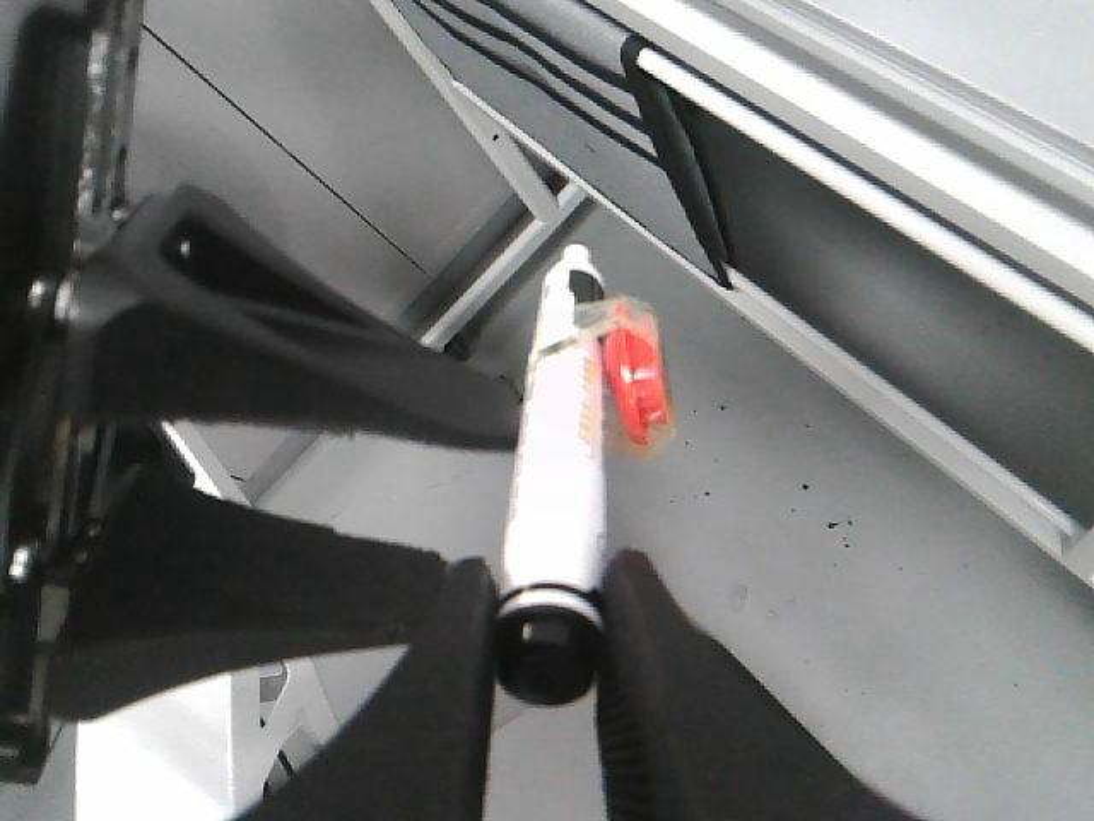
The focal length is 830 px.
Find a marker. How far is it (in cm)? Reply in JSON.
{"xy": [556, 543], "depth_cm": 11.0}
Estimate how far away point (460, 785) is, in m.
0.066
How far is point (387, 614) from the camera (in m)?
0.160
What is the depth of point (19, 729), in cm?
16.6
